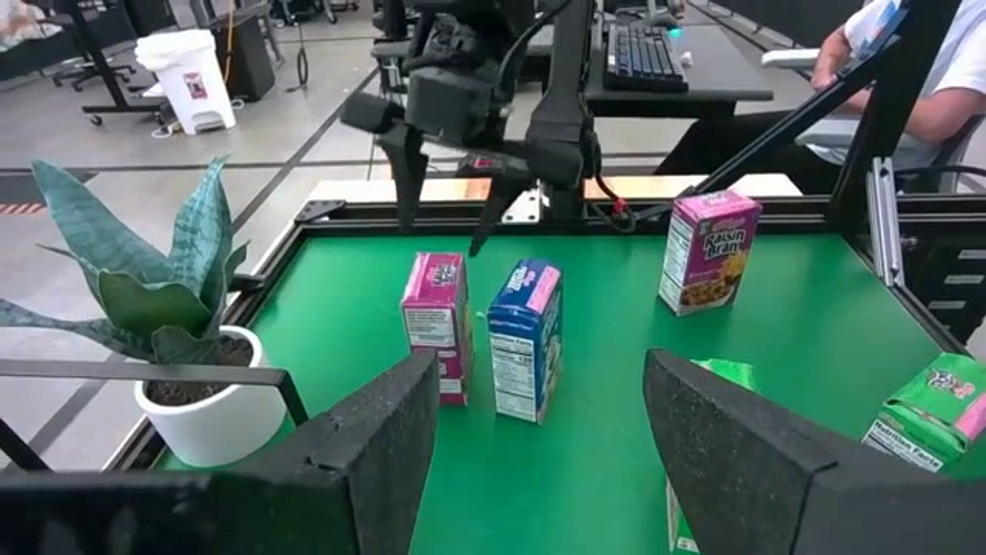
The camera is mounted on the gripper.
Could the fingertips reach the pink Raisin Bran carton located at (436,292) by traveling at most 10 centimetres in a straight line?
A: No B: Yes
A
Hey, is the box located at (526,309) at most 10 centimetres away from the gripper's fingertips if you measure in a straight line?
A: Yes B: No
B
